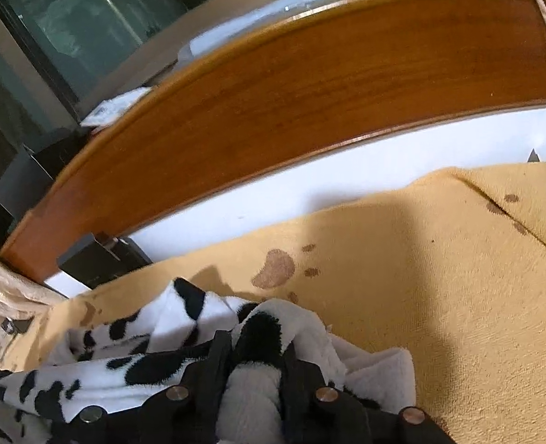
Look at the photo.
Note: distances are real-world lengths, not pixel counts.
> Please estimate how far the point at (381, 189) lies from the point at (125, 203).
25.9 centimetres
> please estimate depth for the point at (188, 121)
21.5 centimetres
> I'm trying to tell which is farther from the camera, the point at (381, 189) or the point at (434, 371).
the point at (381, 189)
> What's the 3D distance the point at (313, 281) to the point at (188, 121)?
15.9 centimetres
